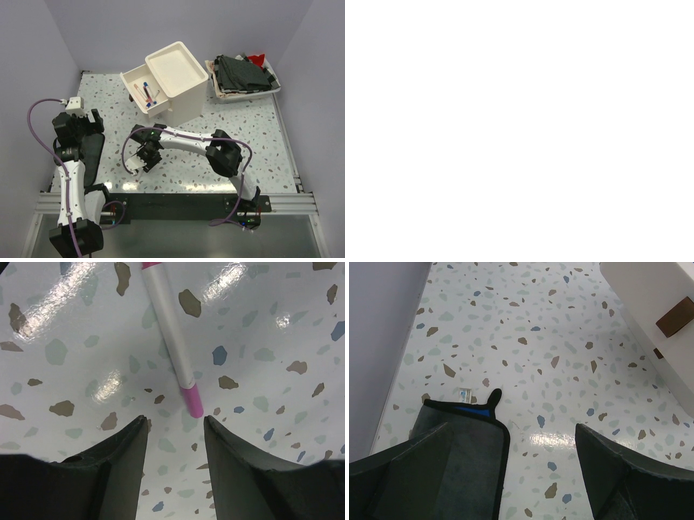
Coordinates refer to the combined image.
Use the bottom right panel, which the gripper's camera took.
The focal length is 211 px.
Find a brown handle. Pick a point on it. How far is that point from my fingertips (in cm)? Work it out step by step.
Where the fingertips would meet: pixel (513, 427), depth ≈ 14.8 cm
Brown handle: pixel (677, 316), depth ≈ 20.1 cm
Ahead = object depth - fingertip depth = 20.1 - 14.8 = 5.3 cm
Right of the fingertips ≈ 15.5 cm
Down from the fingertips ≈ -9.9 cm
Distance = √(ahead² + right² + down²) = √(5.3² + 15.5² + (-9.9)²) = 19.1 cm
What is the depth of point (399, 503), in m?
0.08
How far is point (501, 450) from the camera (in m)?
0.33
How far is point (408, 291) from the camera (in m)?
0.41
